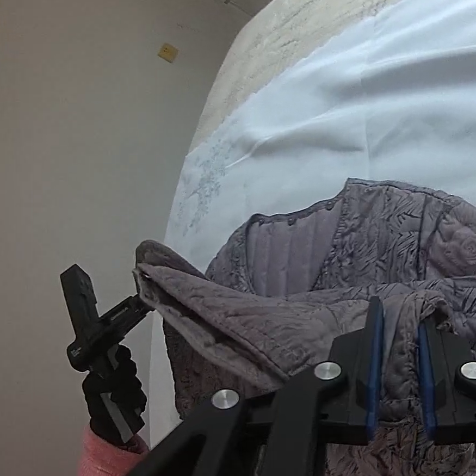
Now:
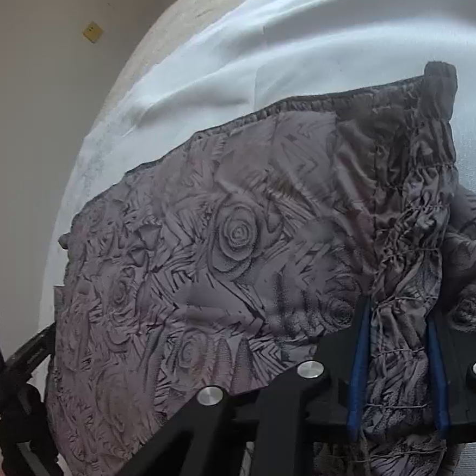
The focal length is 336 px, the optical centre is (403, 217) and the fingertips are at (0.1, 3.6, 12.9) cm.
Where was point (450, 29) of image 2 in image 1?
out of view
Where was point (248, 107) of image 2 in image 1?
[364, 155]
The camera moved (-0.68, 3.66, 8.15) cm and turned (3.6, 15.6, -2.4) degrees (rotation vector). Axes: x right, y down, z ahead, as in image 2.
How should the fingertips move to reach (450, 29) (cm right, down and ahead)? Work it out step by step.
Same point in image 1: out of view, so can't triangulate
Depth by eye ≈ 17.5 cm
Right of the camera ≈ 2.8 cm
Down from the camera ≈ -11.2 cm
From the fingertips = (right, down, depth) - fingertips = (2.8, -11.2, 17.5) - (0.1, 3.6, 12.9) = (2.7, -14.8, 4.6) cm
Would the fingertips close on that exact spot? no
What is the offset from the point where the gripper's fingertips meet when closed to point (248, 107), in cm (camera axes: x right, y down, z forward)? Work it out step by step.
Same point in image 1: (364, 155)
Lens distortion: too large to triangulate
Depth by eye ≈ 20.9 cm
Right of the camera ≈ -10.9 cm
Down from the camera ≈ -7.8 cm
From the fingertips = (right, down, depth) - fingertips = (-10.9, -7.8, 20.9) - (0.1, 3.6, 12.9) = (-11.0, -11.4, 8.0) cm
Would the fingertips close on that exact spot? no
